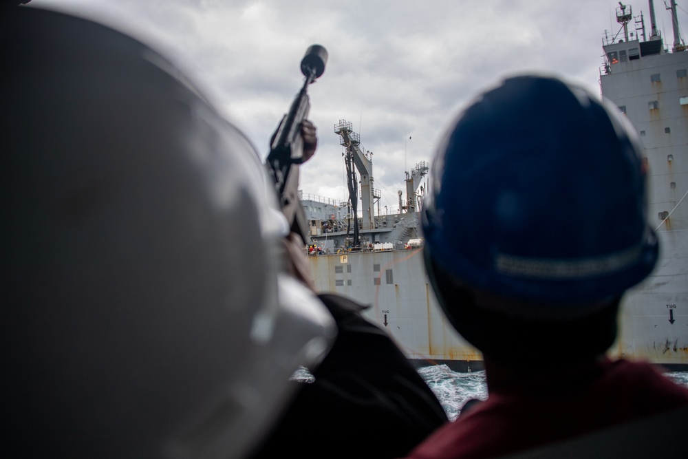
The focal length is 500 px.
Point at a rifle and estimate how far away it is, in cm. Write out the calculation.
Location: (294, 144)
Edge pixels: (292, 230), (311, 46)
Size in the image = sqrt((311 - 292)**2 + (230 - 46)**2) = 185 px
True size ~ 65.0 cm
Depth = focal length * true size / size in the image = 500 * 65.0 / 185 = 175.7 cm
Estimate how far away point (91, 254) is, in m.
0.636
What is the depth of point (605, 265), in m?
0.885
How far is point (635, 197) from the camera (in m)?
0.910
